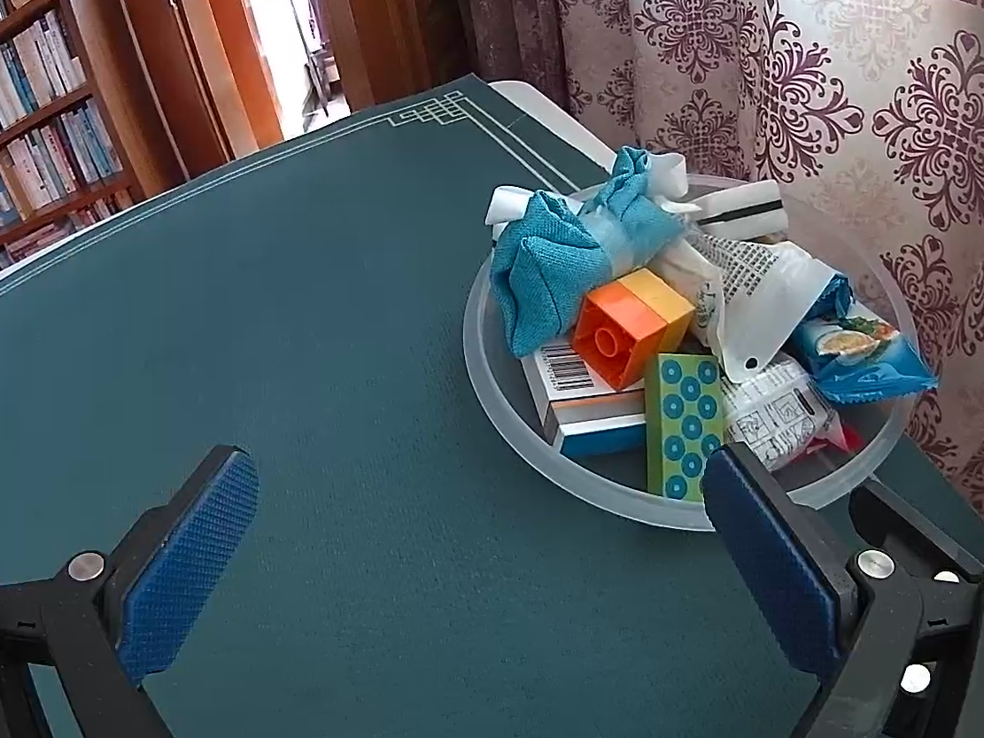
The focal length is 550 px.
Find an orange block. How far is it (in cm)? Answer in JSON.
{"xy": [630, 321], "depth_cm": 21.0}
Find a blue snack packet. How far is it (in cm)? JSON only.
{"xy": [856, 356], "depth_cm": 18.7}
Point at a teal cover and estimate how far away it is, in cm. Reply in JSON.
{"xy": [418, 625], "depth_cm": 18.6}
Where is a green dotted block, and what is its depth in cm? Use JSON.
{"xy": [684, 408], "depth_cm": 20.0}
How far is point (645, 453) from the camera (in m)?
0.218
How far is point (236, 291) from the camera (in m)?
0.366
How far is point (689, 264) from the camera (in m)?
0.236
